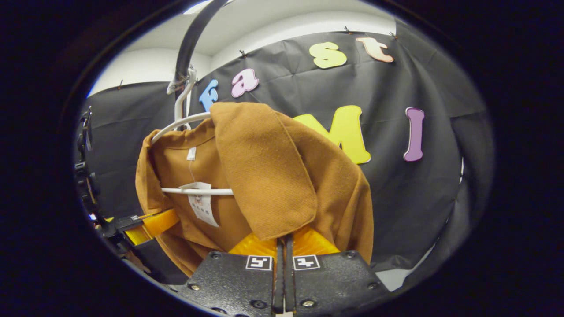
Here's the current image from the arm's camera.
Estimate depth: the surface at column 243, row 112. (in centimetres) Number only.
10.7
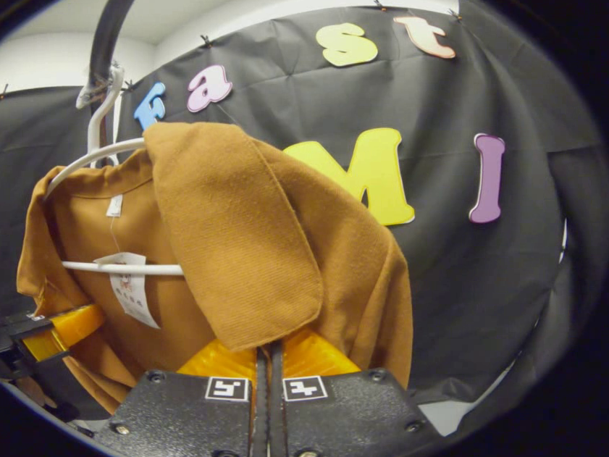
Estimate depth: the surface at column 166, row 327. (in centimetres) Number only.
13.7
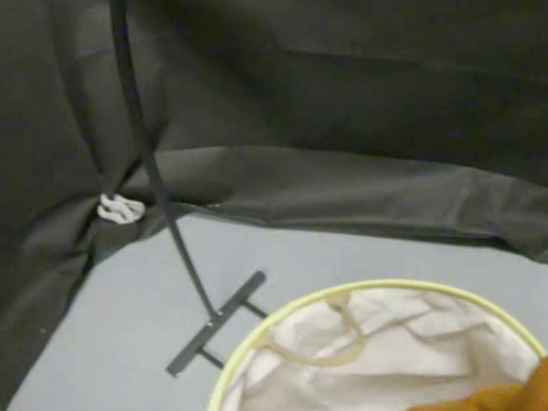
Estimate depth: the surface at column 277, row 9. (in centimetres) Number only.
67.3
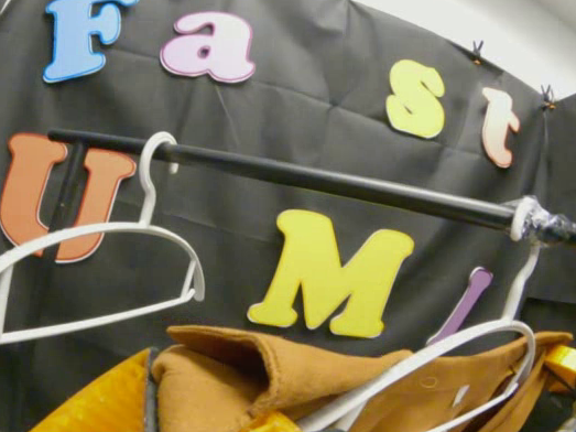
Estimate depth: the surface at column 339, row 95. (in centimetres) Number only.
77.6
